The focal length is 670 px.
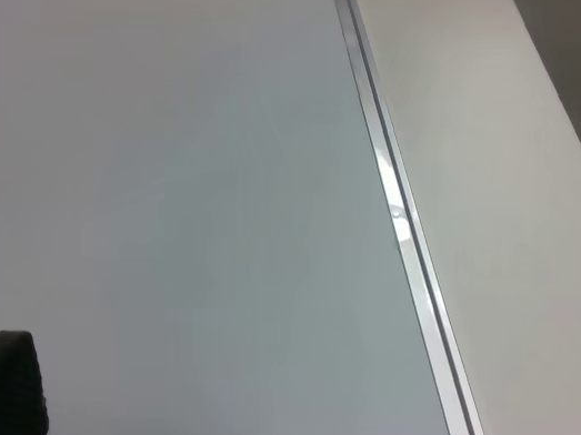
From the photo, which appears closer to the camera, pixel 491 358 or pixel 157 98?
pixel 491 358

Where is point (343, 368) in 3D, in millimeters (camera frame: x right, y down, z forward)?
(31, 87, 389)

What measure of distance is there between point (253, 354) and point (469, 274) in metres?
0.145

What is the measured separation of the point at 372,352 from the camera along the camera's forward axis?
395 millimetres

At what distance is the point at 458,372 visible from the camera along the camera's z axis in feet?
1.275

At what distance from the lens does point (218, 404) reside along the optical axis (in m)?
0.377

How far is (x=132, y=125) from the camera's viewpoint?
0.500 meters

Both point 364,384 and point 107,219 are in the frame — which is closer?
point 364,384

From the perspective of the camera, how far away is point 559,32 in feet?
2.716

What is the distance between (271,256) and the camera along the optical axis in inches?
17.10

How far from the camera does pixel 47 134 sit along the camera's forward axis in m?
0.494

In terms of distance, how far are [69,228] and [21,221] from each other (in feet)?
0.104

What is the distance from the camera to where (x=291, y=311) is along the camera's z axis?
41.1cm

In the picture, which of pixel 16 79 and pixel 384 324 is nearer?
pixel 384 324

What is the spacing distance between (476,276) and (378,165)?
106 millimetres

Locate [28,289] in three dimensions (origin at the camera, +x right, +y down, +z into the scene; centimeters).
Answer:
(-16.0, 4.4, 42.1)

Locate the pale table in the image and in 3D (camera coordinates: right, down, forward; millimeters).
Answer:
(507, 175), at (152, -29, 474)

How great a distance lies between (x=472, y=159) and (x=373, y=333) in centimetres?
16.0
